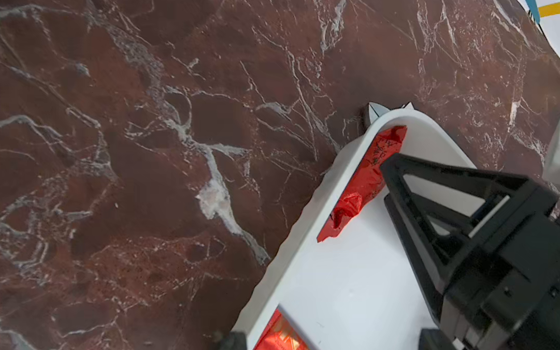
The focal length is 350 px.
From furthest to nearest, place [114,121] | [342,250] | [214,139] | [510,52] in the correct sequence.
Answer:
1. [510,52]
2. [342,250]
3. [214,139]
4. [114,121]

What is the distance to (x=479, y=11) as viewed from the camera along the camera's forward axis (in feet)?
1.301

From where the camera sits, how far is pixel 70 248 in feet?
0.716

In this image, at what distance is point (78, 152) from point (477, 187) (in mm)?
229

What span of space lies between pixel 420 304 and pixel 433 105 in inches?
7.29

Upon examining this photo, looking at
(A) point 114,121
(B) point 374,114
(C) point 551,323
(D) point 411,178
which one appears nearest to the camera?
(C) point 551,323

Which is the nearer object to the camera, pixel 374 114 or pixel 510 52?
pixel 374 114

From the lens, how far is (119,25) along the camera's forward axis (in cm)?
24.1

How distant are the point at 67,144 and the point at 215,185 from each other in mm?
87

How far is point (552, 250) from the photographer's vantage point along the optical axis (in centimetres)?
12.6

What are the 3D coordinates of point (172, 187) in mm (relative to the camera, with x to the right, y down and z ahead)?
(-67, 6, 241)

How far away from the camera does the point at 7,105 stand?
0.215m

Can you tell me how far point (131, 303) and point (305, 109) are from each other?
172 mm

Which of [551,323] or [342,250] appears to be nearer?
[551,323]

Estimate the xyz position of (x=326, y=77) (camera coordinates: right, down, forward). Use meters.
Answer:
(0.042, -0.080, 0.296)

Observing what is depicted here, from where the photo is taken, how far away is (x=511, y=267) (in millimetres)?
138

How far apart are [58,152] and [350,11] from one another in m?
0.252

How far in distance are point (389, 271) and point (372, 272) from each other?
0.059 feet

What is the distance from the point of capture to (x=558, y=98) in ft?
1.454

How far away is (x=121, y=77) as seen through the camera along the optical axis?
238 mm

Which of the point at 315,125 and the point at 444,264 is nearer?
the point at 444,264

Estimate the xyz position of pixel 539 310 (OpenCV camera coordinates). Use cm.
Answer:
(11.0, 5.4, 13.7)

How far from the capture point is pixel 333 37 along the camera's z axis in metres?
0.305
